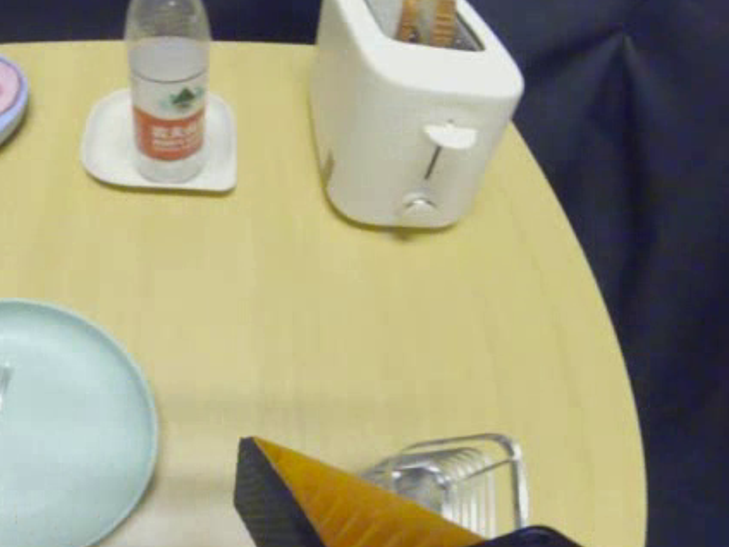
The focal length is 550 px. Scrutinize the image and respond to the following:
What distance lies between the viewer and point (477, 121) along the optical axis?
37.4cm

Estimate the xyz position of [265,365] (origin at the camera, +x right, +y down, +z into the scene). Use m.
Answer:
(-0.065, 0.073, 0.377)

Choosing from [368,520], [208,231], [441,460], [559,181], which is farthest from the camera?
[559,181]

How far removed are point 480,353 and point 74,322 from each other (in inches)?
11.99

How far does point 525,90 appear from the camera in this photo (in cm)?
89.8

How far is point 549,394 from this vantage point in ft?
1.408

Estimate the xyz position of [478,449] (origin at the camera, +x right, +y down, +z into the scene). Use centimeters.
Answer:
(9.7, 14.4, 38.5)

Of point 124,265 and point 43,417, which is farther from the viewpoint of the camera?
point 124,265

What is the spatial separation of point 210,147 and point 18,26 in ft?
1.332

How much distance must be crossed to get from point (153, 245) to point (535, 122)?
2.563 feet

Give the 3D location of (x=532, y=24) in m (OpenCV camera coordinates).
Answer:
(0.318, -0.421, 0.791)

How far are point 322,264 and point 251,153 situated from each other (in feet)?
0.483

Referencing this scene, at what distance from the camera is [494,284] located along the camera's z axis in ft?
1.578

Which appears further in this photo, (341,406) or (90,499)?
(341,406)

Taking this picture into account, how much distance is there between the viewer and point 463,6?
43.1 centimetres

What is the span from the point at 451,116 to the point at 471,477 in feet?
0.916

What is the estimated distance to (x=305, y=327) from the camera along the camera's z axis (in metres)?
0.404

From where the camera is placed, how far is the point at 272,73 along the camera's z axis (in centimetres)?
59.1

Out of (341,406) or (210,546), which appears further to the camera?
(341,406)

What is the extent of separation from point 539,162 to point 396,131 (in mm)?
739

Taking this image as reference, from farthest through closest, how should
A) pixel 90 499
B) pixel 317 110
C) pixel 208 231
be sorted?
1. pixel 317 110
2. pixel 208 231
3. pixel 90 499

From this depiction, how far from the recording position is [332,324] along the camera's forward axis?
1.355 ft

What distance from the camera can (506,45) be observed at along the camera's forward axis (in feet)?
2.673
